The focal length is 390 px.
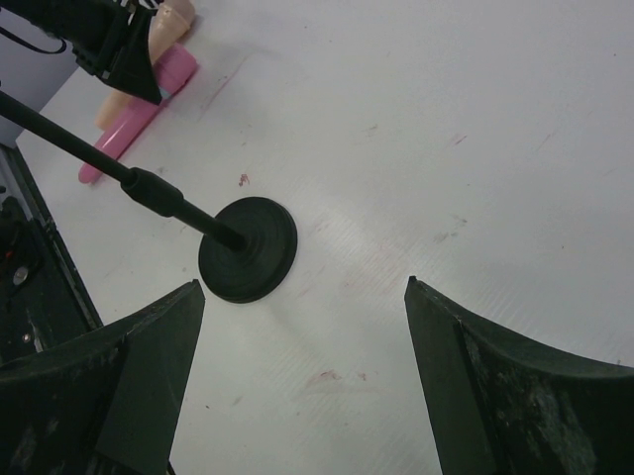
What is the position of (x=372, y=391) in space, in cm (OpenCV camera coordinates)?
(4.0, 11.5, 29.4)

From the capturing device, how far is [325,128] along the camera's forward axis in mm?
410

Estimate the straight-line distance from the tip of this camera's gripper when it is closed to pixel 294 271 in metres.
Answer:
0.214

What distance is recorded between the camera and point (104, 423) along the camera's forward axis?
81 millimetres

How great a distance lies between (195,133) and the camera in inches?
19.71

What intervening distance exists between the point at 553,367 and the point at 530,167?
0.281 meters

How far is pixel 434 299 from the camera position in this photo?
0.119m

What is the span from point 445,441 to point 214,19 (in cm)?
64.7

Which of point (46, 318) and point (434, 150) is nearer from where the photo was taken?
point (434, 150)

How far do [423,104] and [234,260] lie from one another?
0.772ft

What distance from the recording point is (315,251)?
360 millimetres

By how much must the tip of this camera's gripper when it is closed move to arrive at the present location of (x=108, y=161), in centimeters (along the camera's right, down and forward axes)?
(-13.0, -7.0, 10.0)

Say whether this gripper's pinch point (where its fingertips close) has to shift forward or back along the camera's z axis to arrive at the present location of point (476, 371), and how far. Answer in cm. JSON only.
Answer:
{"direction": "back", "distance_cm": 6.6}

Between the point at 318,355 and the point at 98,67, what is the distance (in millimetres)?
406

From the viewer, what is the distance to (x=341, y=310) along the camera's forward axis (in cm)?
32.9

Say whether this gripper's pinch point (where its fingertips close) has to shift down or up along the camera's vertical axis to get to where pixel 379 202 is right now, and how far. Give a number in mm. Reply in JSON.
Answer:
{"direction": "up", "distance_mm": 53}

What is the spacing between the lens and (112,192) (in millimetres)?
533

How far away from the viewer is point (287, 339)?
0.340m

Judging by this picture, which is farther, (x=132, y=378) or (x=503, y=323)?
(x=503, y=323)

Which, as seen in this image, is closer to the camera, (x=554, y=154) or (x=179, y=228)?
(x=554, y=154)

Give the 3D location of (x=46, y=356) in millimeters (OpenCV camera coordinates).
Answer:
(-58, 25, 81)

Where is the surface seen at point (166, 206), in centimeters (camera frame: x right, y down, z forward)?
(-11.4, -2.5, 28.9)

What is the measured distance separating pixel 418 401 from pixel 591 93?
0.904ft

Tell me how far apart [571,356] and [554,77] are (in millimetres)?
328

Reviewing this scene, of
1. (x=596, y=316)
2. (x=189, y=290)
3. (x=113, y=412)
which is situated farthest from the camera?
(x=596, y=316)

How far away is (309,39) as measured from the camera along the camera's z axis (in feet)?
1.551

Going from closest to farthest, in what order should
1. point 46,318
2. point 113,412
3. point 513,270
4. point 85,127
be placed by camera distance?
point 113,412, point 513,270, point 46,318, point 85,127
